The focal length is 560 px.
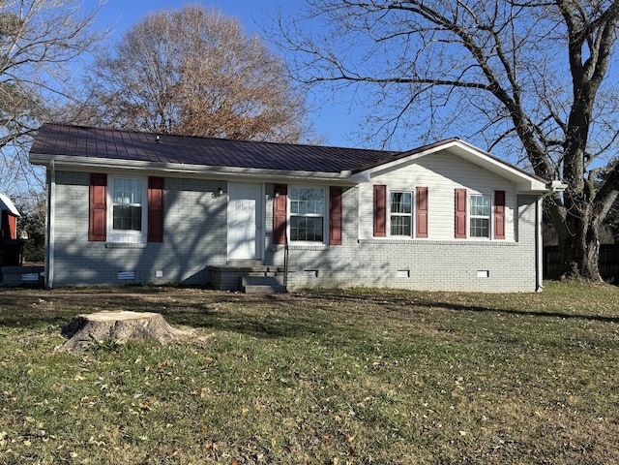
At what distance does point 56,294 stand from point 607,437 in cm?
958

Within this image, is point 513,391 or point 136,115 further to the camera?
point 136,115

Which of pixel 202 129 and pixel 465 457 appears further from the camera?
pixel 202 129

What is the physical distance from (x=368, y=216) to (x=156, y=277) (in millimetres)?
5382

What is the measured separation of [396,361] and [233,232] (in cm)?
783

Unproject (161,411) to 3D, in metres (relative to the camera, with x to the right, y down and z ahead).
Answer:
(-1.13, 1.36, 4.26)

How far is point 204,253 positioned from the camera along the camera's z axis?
1296 centimetres

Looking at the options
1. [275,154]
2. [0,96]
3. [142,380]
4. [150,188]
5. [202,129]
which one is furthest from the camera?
[202,129]

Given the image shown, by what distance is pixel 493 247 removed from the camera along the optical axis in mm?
15195

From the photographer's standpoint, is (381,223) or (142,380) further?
(381,223)

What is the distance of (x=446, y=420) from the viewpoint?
14.6ft

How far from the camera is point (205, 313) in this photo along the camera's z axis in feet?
28.6

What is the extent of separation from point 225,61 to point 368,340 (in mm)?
26068

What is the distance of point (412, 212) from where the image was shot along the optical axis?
47.4 feet

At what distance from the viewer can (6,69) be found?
1947 centimetres

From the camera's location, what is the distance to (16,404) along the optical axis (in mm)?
4145

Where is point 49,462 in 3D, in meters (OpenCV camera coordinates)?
(-1.56, 1.38, 3.36)

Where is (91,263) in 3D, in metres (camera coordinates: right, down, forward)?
(-4.69, 0.68, 12.03)

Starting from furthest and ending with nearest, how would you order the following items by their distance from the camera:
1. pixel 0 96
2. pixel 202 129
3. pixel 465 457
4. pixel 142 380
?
1. pixel 202 129
2. pixel 0 96
3. pixel 142 380
4. pixel 465 457

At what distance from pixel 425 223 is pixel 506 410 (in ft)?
33.0

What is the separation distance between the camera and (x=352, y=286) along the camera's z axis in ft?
45.5

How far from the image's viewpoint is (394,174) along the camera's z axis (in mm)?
14336

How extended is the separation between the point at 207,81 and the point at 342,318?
869 inches
